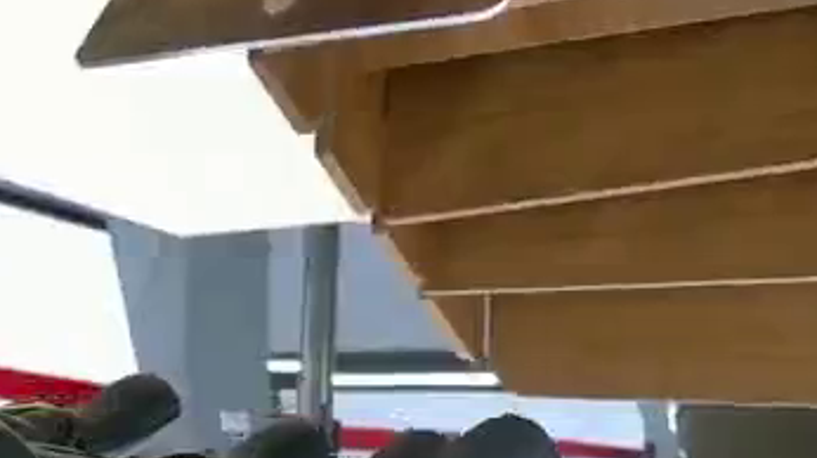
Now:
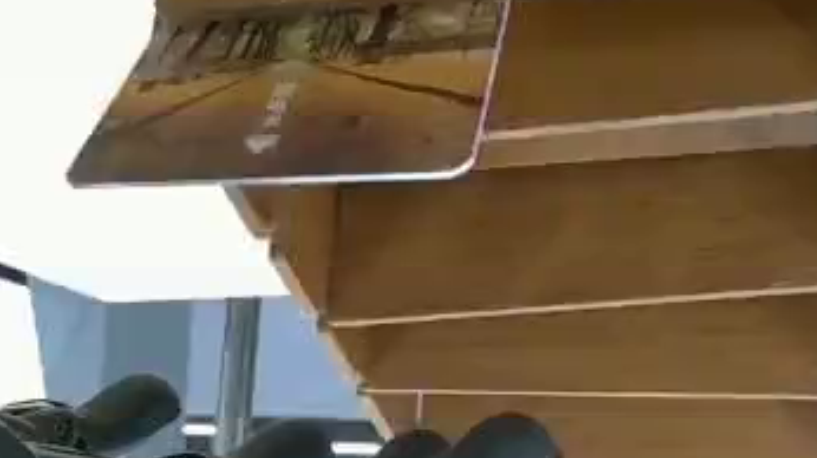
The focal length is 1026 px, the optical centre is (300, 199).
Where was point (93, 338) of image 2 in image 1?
[174, 279]
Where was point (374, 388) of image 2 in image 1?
[437, 290]
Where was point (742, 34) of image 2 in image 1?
out of view
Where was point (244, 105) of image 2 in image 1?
out of view
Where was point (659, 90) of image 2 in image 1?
out of view
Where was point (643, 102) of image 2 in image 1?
out of view
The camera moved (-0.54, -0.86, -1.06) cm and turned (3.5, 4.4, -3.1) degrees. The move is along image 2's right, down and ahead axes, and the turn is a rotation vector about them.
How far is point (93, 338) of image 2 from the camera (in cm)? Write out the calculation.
Match in image 1: (174, 279)
Lens distortion: small
Corrected for the turn = (174, 279) rotated by (-3.5, -4.4, 3.1) degrees = (86, 335)
Shift in x = 86 − 93 = -7 px, too small to triangulate
Depth by eye ≈ 148.0 cm
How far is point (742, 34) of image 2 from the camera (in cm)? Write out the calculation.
Match in image 1: out of view, so can't triangulate
Depth by eye ≈ 14.7 cm
